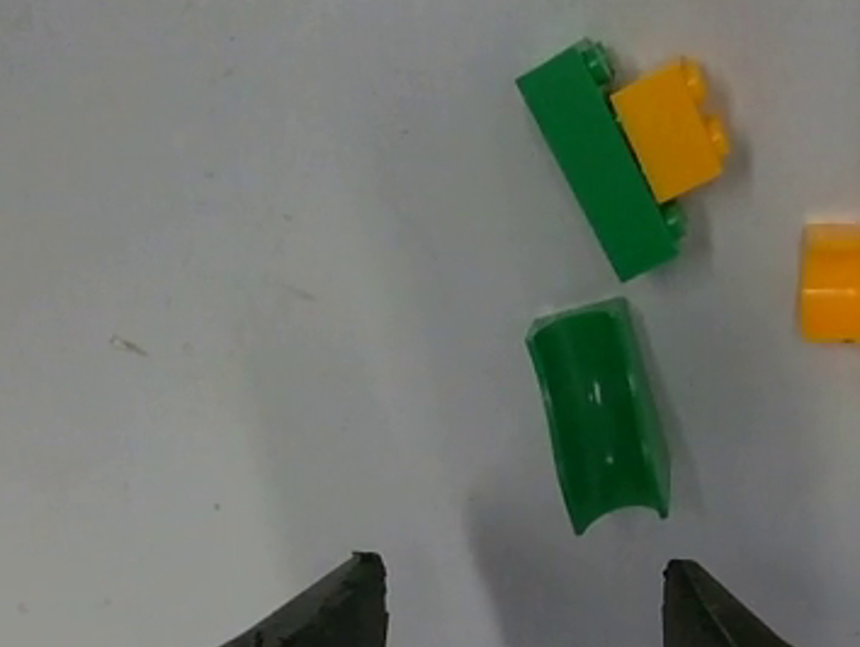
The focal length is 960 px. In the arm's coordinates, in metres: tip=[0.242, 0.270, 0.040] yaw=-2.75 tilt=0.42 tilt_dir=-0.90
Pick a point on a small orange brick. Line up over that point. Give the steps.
Small orange brick: pixel (674, 130)
Going straight down, the gripper lands at: (545, 494)
Gap right in the image: about 0.020 m
Gap up in the image: about 0.065 m
Image right, in the arm's axes = (cos(yaw), sin(yaw)) = (cos(-2.75), sin(-2.75)) = (-0.924, -0.382)
Image up, in the arm's axes = (-sin(yaw), cos(yaw)) = (0.382, -0.924)
Move = gap right * image right + gap up * image up = 0.020 * (-0.924, -0.382) + 0.065 * (0.382, -0.924) = (0.006, -0.068) m
New position = tip + move = (0.242, 0.270) + (0.006, -0.068) = (0.248, 0.202) m
Distance to move = sqrt(0.006^2 + (-0.068)^2) = 0.068 m
Lined up before the move (within 0.02 m)? 0.068 >= 0.02, so no
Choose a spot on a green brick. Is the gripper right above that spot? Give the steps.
Green brick: pixel (591, 171)
Going straight down, the gripper lands at: (545, 494)
Gap right in the image: about 0.009 m
Gap up in the image: about 0.059 m
Image right, in the arm's axes = (cos(yaw), sin(yaw)) = (cos(-2.75), sin(-2.75)) = (-0.924, -0.382)
Image up, in the arm's axes = (-sin(yaw), cos(yaw)) = (0.382, -0.924)
Move = gap right * image right + gap up * image up = 0.009 * (-0.924, -0.382) + 0.059 * (0.382, -0.924) = (0.014, -0.058) m
New position = tip + move = (0.242, 0.270) + (0.014, -0.058) = (0.256, 0.212) m
Distance to move = sqrt(0.014^2 + (-0.058)^2) = 0.060 m
Lined up (within 0.02 m)? 0.060 >= 0.02, so no
